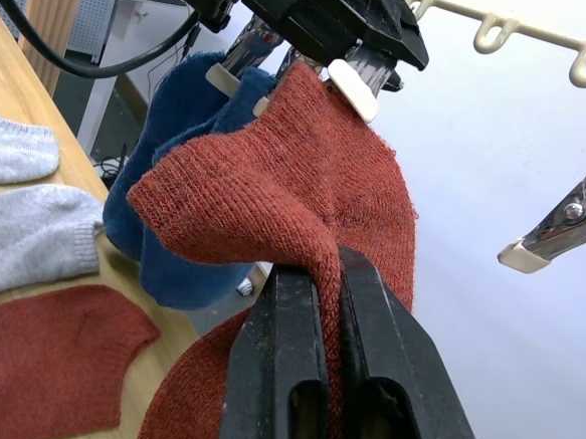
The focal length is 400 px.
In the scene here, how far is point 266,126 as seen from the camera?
0.107 m

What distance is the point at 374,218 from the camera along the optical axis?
119mm

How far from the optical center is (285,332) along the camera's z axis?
6.3cm

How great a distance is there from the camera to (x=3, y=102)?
0.354 m

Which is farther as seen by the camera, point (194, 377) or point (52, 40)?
point (52, 40)

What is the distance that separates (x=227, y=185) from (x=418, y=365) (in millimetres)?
50

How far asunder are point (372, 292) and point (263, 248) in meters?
0.023

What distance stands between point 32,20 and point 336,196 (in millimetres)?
480

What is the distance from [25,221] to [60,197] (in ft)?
0.120

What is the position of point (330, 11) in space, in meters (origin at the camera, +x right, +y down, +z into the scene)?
(0.013, -0.071, 0.133)

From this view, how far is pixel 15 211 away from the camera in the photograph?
27.4cm

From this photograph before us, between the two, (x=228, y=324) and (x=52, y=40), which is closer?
(x=228, y=324)

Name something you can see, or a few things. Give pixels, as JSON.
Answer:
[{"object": "soft rust-red ankle sock", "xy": [294, 190]}]

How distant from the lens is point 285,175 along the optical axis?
0.105 metres

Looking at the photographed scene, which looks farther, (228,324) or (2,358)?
(2,358)

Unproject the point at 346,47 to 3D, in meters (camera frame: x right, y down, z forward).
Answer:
(0.019, -0.063, 0.142)

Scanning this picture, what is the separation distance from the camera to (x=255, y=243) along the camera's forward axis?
0.079 meters

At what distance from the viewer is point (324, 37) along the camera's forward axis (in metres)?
0.142
